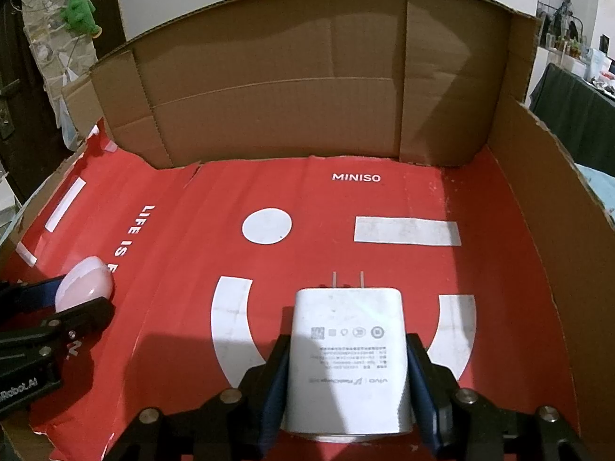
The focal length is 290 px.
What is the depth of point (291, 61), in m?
0.158
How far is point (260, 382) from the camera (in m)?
0.084
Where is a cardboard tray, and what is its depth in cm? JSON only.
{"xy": [581, 272], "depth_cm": 8.7}
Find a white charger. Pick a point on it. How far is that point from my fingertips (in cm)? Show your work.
Where the fingertips would meet: pixel (349, 348), depth ≈ 12.9 cm
White charger: pixel (351, 366), depth ≈ 9.6 cm
Forward = object depth - fingertip depth = 9.6 - 12.9 = -3.3 cm
Right of the fingertips ≈ 0.0 cm
Down from the fingertips ≈ -0.3 cm
Total distance = √(forward² + right² + down²) = √((-3.3)² + 0.0² + (-0.3)²) = 3.3 cm
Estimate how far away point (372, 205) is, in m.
0.190
